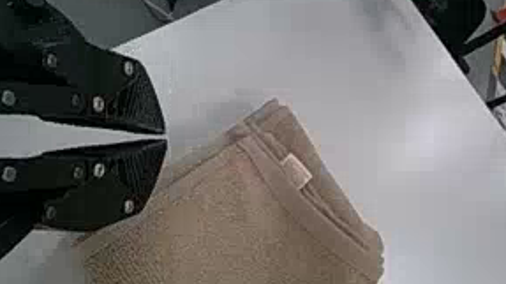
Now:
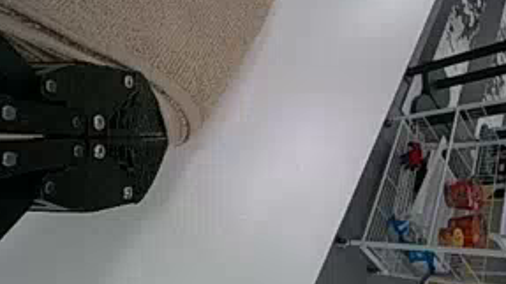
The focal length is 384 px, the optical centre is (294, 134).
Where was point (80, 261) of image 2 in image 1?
out of view
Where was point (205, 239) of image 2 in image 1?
out of view
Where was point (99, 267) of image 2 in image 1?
out of view
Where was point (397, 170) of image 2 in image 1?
out of view
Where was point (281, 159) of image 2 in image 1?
out of view
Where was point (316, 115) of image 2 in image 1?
out of view
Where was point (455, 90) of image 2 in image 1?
out of view
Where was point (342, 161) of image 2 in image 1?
out of view
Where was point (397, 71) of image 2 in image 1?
out of view
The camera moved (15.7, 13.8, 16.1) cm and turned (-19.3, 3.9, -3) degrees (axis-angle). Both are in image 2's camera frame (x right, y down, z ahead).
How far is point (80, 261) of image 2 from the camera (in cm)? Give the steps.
Match in image 1: out of view, so can't triangulate
Depth ≈ 20.7 cm
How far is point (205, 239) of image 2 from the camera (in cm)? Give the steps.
Match in image 1: out of view, so can't triangulate
Depth ≈ 26.2 cm
